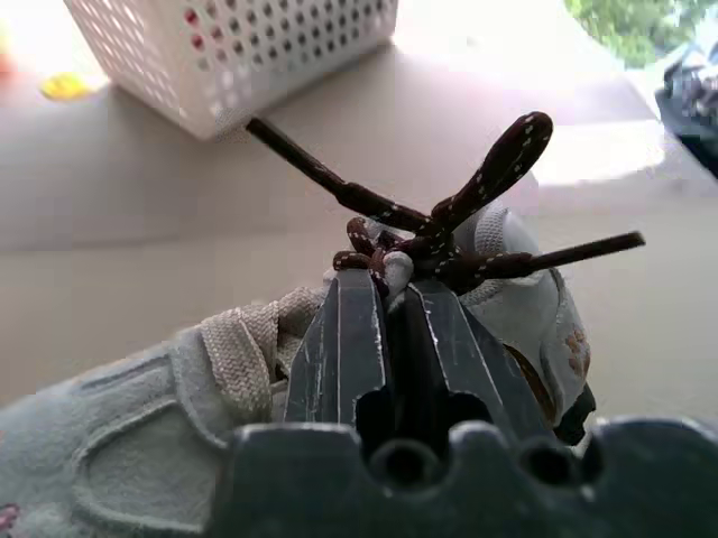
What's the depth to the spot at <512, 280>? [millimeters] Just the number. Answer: 106
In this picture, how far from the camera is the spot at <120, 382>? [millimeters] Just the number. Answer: 100
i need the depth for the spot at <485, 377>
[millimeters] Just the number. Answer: 66
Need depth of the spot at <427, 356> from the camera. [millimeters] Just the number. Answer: 69
